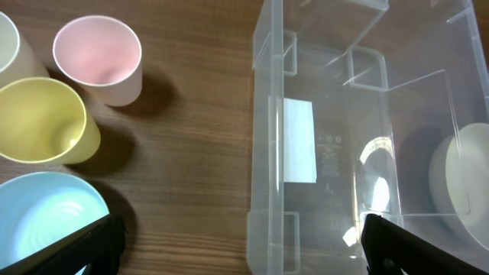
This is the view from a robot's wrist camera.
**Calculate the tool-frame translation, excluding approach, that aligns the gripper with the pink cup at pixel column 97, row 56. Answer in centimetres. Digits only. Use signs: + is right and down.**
-17.1, -3.1

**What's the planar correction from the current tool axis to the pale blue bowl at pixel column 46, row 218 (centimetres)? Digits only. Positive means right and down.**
-21.2, 12.0

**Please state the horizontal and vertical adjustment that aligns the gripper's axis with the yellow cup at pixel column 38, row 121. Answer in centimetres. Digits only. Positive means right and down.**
-21.4, 2.5

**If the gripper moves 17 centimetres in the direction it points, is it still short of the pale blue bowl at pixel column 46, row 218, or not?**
Nope

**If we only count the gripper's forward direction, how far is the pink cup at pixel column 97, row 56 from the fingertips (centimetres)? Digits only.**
22.6

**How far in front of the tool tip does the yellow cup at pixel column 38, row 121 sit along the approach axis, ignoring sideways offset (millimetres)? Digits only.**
165

